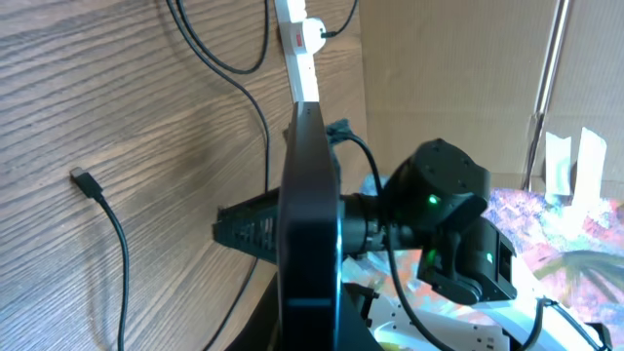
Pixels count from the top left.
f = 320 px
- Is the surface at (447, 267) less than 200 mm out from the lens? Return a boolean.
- false
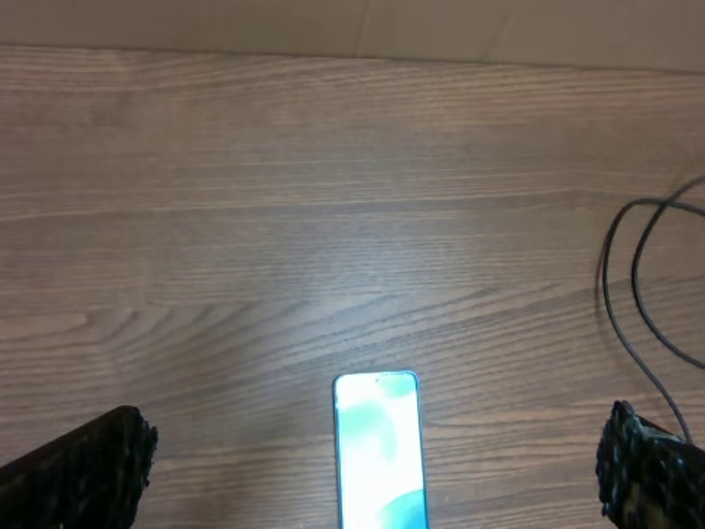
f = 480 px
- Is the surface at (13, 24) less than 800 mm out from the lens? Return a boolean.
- true
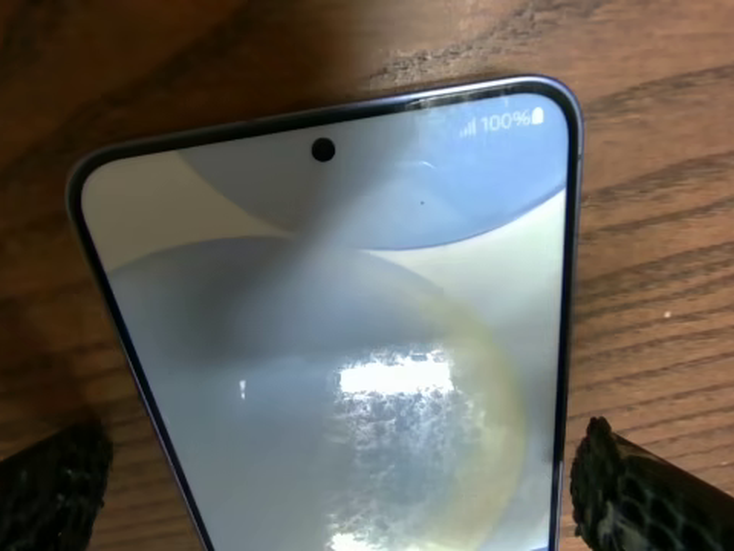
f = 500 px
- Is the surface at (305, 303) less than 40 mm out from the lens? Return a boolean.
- false
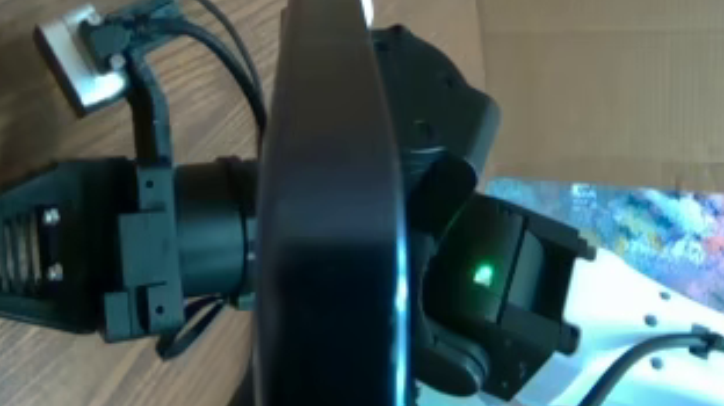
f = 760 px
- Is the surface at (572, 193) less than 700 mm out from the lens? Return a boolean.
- false
